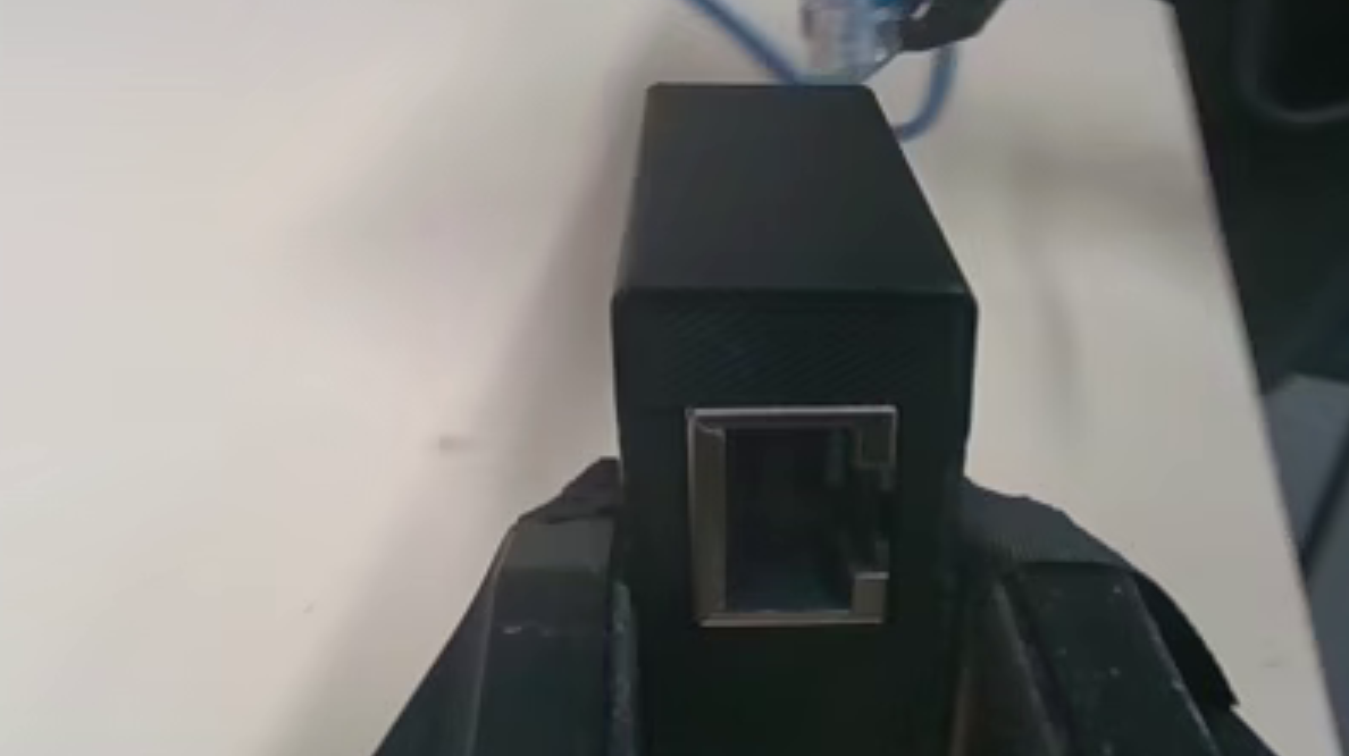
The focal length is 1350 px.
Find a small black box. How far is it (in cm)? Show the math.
Position in the image: (788, 308)
Endpoints: (628, 561), (955, 561)
Size in pixels = 955 - 628 = 327 px
Physical size ≈ 1.9 cm
Distance from the camera = focal length · physical size / size in pixels = 1350 · 1.9 / 327 = 7.8 cm
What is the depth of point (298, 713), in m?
0.174
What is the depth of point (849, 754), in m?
0.081
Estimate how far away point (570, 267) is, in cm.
27.2
